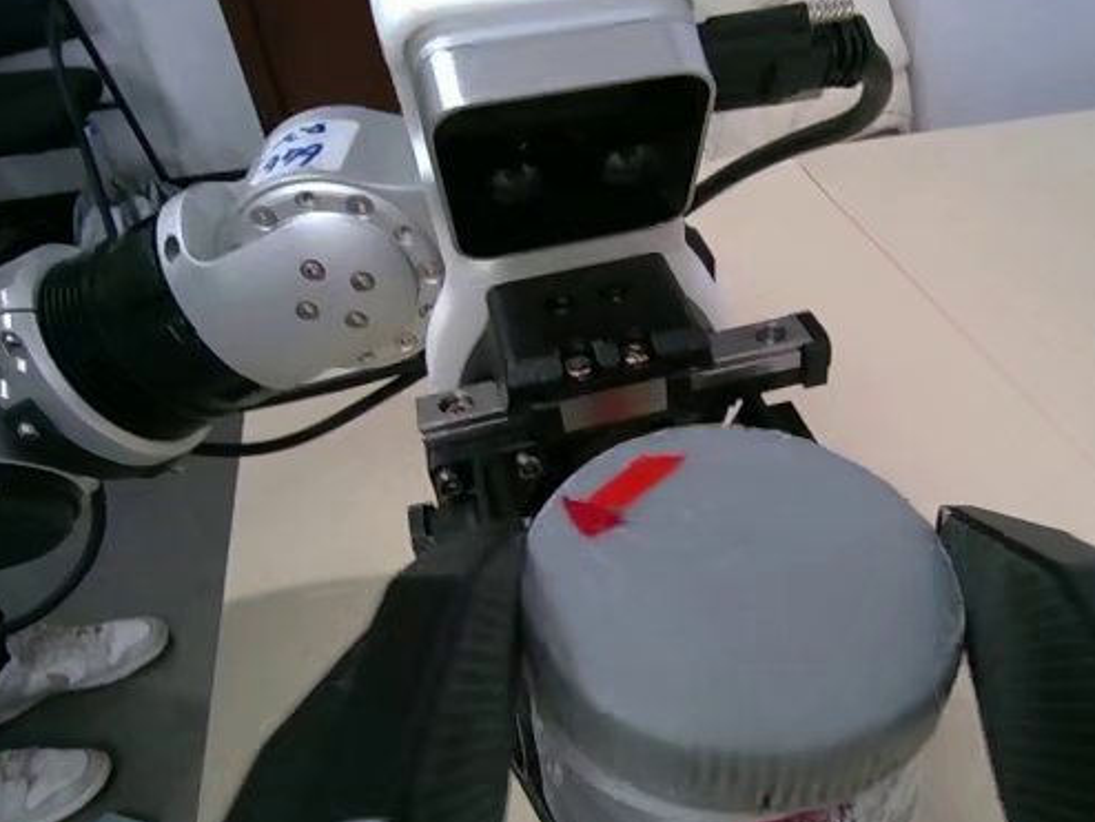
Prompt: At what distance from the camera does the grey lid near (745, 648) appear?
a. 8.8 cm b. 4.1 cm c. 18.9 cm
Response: a

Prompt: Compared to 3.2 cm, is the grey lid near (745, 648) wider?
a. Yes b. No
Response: a

